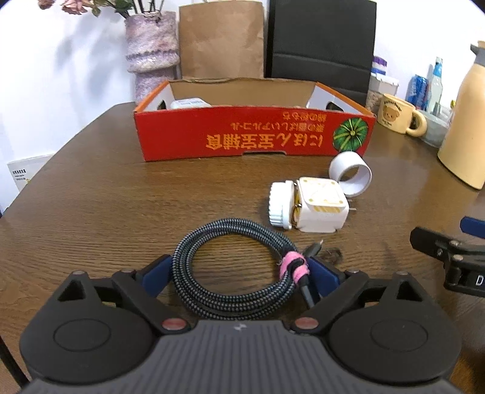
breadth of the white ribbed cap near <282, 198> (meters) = 0.019
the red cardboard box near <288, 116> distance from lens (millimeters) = 260
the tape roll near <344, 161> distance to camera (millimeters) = 220
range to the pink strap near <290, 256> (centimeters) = 14.9
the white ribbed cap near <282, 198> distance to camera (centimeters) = 17.6
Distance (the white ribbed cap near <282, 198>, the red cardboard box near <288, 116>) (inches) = 5.3
